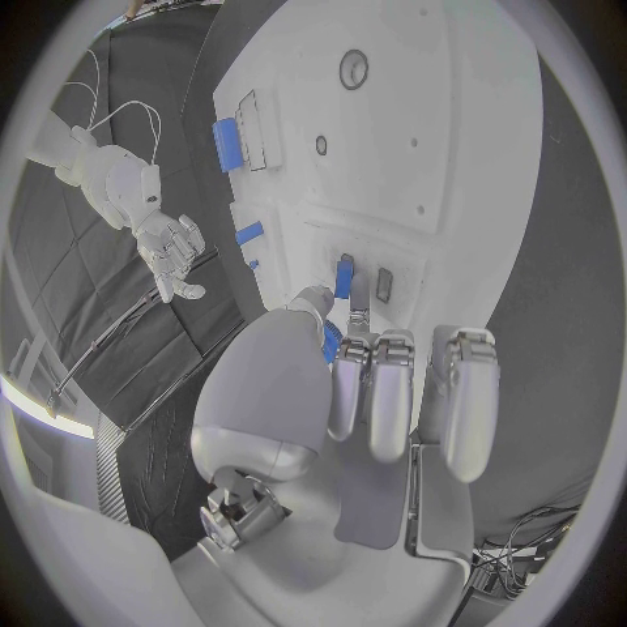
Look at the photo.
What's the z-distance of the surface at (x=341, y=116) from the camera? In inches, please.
Close to 3.6 inches.
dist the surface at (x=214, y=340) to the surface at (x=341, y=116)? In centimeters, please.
They're about 134.1 centimeters apart.
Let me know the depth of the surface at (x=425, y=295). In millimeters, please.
Roughly 115 millimeters.
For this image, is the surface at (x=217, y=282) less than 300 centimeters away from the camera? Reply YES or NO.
YES.
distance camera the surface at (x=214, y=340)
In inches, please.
Its depth is about 46.0 inches.
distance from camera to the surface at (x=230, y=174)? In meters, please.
Close to 0.263 meters.
